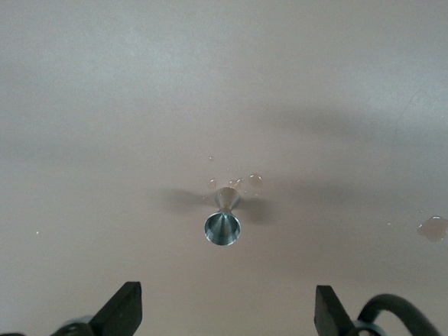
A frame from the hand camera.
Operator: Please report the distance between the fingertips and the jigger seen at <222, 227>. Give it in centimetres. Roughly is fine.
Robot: 24
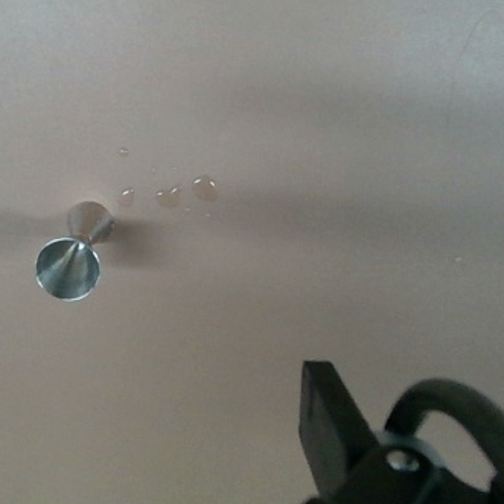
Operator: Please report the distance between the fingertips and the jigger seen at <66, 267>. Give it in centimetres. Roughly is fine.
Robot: 28
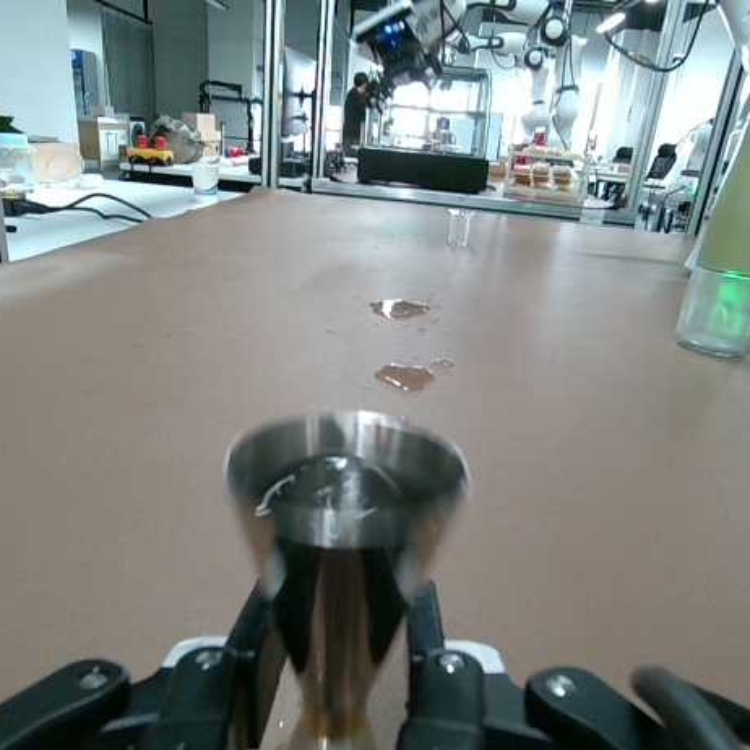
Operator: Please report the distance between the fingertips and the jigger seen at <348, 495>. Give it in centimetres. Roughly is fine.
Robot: 6
